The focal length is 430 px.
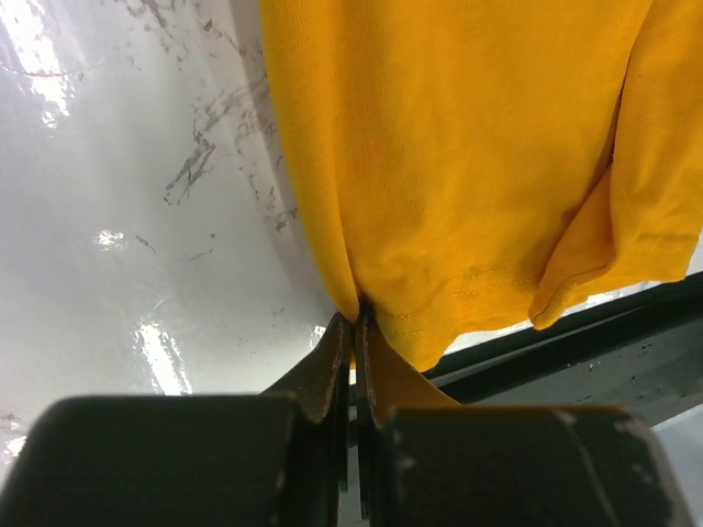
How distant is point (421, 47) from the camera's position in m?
0.106

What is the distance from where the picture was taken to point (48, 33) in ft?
0.267

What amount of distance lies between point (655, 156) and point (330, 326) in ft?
0.421

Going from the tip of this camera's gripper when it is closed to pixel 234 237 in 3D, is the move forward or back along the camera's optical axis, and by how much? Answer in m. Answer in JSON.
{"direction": "back", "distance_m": 0.030}

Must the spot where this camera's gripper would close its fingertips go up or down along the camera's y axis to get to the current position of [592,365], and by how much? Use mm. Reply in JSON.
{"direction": "down", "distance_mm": 38}

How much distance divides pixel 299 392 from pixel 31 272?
75 mm

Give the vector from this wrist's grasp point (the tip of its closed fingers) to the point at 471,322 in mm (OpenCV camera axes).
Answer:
(46, 4, 19)

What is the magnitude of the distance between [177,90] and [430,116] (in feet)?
0.211

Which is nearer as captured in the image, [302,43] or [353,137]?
[302,43]

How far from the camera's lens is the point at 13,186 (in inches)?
3.64

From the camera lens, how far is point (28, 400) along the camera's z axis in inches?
4.77

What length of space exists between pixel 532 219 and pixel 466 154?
0.144ft

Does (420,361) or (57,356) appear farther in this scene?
(420,361)

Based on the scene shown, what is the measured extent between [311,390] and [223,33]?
0.253 feet

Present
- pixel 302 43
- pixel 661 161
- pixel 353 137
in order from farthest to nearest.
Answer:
pixel 661 161 → pixel 353 137 → pixel 302 43

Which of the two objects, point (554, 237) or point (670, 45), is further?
point (554, 237)

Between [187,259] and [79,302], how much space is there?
2.9 centimetres

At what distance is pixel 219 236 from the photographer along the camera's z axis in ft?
0.383

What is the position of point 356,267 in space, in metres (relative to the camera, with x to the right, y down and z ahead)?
(0.000, 0.001, 0.134)

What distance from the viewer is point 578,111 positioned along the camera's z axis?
137mm

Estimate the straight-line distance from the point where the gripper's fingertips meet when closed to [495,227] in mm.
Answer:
60

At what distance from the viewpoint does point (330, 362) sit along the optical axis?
3.81 inches

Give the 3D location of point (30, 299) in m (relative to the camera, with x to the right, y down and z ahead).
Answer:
(-0.082, 0.009, 0.106)

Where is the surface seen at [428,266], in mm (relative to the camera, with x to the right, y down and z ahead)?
(24, 0, 146)

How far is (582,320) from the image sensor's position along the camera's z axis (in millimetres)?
221

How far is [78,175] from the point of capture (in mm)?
96

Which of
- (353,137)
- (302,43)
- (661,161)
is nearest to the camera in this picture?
(302,43)
